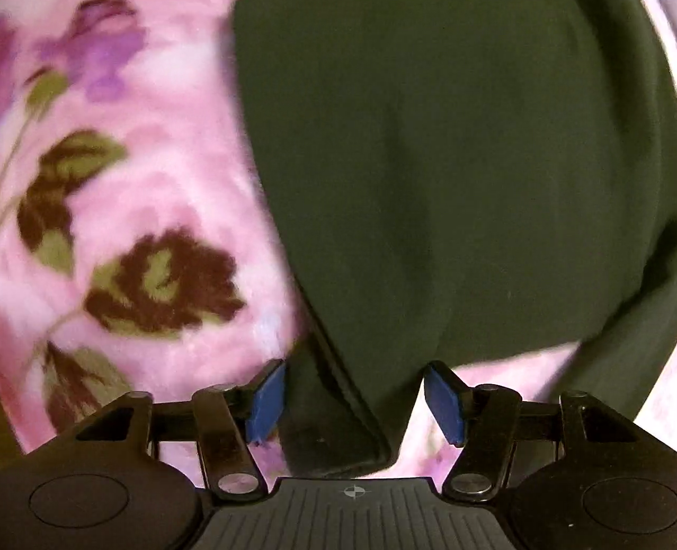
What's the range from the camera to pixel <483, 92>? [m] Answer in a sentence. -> In this image, the depth of pixel <483, 92> is roughly 0.163 metres.
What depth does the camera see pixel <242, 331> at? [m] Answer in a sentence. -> The z-distance from the camera to pixel <242, 331> is 0.167 metres.
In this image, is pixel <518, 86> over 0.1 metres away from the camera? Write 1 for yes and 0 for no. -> 1
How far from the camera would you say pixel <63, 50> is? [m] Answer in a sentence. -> The scene depth at pixel <63, 50> is 0.140 metres.
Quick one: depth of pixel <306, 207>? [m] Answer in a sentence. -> From where the picture was taken, pixel <306, 207> is about 0.153 metres away.
